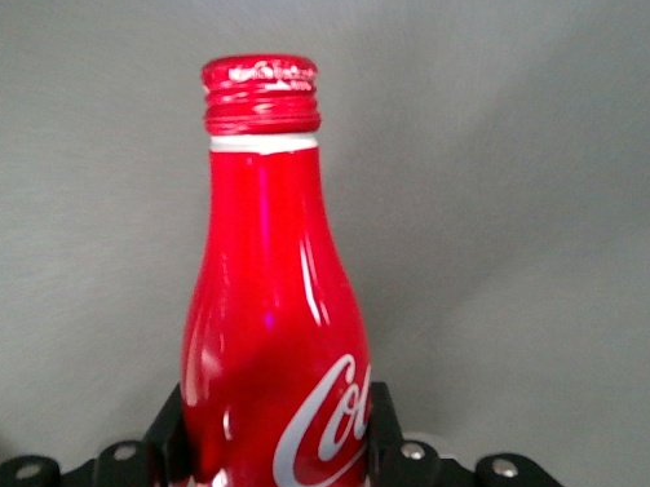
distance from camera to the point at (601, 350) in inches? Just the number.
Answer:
9
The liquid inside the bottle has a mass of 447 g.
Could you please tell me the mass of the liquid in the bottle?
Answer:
The liquid in the bottle has a mass of 447 g.
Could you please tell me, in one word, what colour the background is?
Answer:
Grey
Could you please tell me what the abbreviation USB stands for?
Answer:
Universal Serial Bus
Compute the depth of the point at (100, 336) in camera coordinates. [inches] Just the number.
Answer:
8
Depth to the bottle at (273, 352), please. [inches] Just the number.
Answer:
4
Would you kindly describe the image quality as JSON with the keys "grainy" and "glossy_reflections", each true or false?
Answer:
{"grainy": true, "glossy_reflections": true}
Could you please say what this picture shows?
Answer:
A red bottle with white script lettering and a red cap stands between black gripper parts against a plain grey background.
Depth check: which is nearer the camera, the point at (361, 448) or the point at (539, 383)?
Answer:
point at (361, 448)
